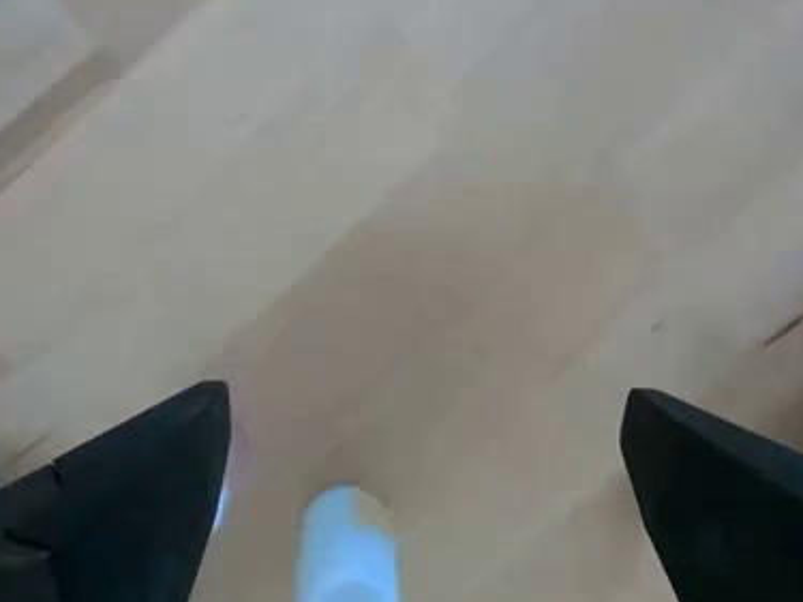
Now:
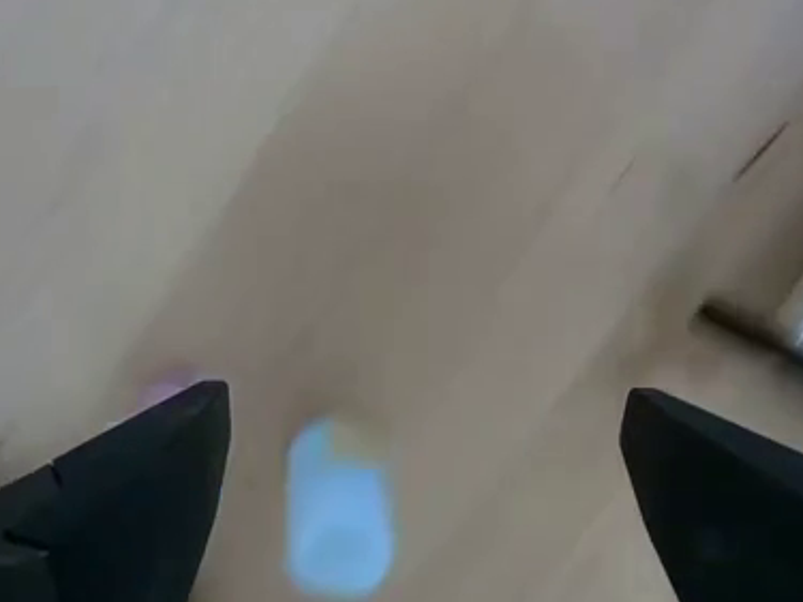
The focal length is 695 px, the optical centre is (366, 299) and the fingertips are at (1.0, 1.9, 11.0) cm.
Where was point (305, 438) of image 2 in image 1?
[327, 497]
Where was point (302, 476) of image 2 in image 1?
[321, 533]
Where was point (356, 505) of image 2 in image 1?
[372, 569]
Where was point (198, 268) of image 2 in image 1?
[265, 326]
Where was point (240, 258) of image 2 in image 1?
[305, 325]
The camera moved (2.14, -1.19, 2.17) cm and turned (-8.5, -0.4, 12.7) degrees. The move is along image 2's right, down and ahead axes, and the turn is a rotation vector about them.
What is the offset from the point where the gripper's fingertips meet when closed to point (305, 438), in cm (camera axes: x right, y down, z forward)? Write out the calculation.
Same point in image 1: (327, 497)
Lens distortion: small
Without the rotation = (327, 497) rotated by (8.5, 0.4, -12.7) degrees = (365, 393)
Shift in x = 365 − 305 = 60 px
Pixels from centre = 365 − 366 = -1 px
Depth = (focal length × move right − pixels from centre × move ahead) / shift = (695 × 2.14 − (-1) × 2.17) / 60 = (1487.3 − (-2.17)) / 60 = 1489.47 / 60 = 24.8 cm
Right of the camera = (x − centre x) × depth / focal length = (305 − 366) × 24.8 / 695 = -2.2 cm
Down from the camera = (y − centre y) × depth / focal length = (438 − 299) × 24.8 / 695 = 5.0 cm
From the fingertips = (right, down, depth) − fingertips = (-2.2, 5.0, 24.8) − (1.0, 1.9, 11.0) = (-3.2, 3.1, 13.8) cm
Between the fingers? no
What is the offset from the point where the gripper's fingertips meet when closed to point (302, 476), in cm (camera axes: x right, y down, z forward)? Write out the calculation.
Same point in image 1: (321, 533)
Lens distortion: small
Without the rotation = (321, 533) rotated by (8.5, 0.4, -12.7) degrees = (367, 427)
Shift in x = 367 − 302 = 65 px
Pixels from centre = 367 − 366 = 1 px
Depth = (focal length × move right − pixels from centre × move ahead) / shift = (695 × 2.14 − 1 × 2.17) / 65 = (1487.3 − 2.17) / 65 = 1485.13 / 65 = 22.8 cm
Right of the camera = (x − centre x) × depth / focal length = (302 − 366) × 22.8 / 695 = -2.1 cm
Down from the camera = (y − centre y) × depth / focal length = (476 − 299) × 22.8 / 695 = 5.8 cm
From the fingertips = (right, down, depth) − fingertips = (-2.1, 5.8, 22.8) − (1.0, 1.9, 11.0) = (-3.1, 3.9, 11.8) cm
Between the fingers? no
